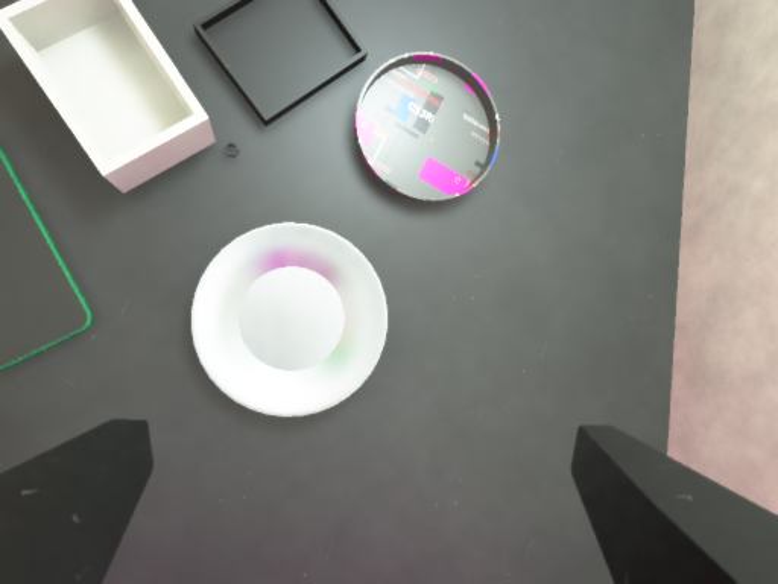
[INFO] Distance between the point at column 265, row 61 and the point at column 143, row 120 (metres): 0.101
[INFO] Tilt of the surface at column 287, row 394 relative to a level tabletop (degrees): 25
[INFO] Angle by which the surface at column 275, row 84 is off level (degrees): 0
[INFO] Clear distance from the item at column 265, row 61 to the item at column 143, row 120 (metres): 0.032
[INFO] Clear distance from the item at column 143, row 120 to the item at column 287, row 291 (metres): 0.072
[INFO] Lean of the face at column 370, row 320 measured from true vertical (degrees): 65
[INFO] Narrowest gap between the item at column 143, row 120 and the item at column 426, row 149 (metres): 0.106
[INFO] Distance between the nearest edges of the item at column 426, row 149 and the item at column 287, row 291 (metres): 0.055
